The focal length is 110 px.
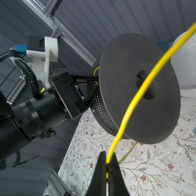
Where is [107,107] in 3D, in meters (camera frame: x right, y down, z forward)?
(0.015, 0.012, 0.157)

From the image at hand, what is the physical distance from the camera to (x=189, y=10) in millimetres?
383

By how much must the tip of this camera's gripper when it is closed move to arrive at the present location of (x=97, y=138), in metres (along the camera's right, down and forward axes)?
(-0.008, 0.137, 0.456)

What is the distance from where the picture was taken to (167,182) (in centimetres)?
28.5

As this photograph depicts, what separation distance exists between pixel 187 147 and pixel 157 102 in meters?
0.20

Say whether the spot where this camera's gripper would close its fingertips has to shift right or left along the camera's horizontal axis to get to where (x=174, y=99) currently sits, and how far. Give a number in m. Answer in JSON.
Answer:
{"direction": "right", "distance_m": 0.154}

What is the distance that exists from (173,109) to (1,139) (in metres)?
0.28

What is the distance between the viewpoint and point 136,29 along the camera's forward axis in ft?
1.75

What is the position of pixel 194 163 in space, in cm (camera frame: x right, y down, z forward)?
(24.6, 15.7, 26.1)

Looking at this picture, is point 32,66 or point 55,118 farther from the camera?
point 32,66

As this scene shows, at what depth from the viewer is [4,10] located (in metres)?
0.57

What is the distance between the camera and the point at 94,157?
0.51 metres

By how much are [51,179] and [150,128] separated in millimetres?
729

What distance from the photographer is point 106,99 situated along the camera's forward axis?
0.520 feet

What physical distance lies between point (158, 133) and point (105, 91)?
0.12m

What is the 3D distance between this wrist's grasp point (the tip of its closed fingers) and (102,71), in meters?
0.11

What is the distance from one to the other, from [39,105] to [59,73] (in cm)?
5.0

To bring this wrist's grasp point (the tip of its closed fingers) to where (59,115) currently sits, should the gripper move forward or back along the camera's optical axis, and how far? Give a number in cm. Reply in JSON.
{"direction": "forward", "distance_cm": 7.8}

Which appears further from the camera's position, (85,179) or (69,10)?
(69,10)

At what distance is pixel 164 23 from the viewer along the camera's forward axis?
456mm

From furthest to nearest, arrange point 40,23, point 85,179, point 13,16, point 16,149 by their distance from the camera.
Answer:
point 40,23
point 13,16
point 85,179
point 16,149

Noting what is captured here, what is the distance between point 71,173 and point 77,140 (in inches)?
5.80

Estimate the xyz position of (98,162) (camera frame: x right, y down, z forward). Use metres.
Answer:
(0.000, 0.043, 0.080)

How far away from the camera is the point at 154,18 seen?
0.46 meters

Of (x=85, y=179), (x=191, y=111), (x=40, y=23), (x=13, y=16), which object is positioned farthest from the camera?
(x=40, y=23)

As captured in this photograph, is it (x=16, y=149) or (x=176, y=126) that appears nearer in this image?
(x=16, y=149)

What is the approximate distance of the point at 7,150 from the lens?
146 millimetres
